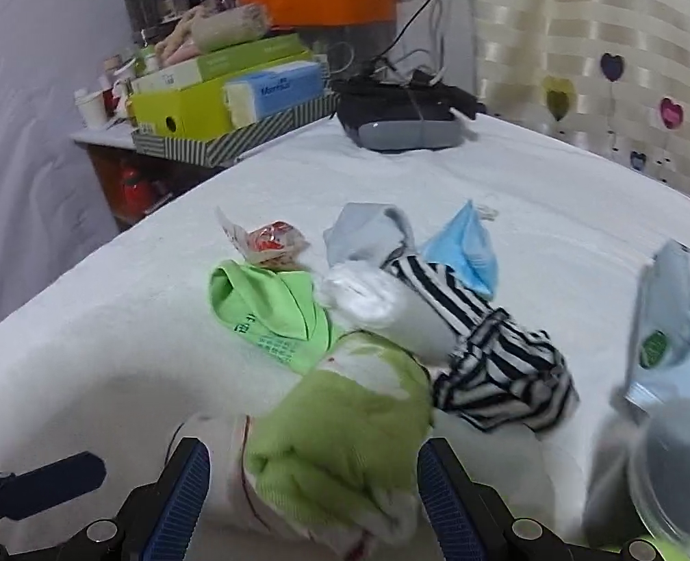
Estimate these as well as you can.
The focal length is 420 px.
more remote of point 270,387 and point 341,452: point 270,387
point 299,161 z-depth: 46.4 centimeters
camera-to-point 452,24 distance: 69.8 centimeters
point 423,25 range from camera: 72.8 centimeters
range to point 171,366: 24.1 centimeters
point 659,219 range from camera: 35.2 centimeters
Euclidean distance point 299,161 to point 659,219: 40.2 centimeters
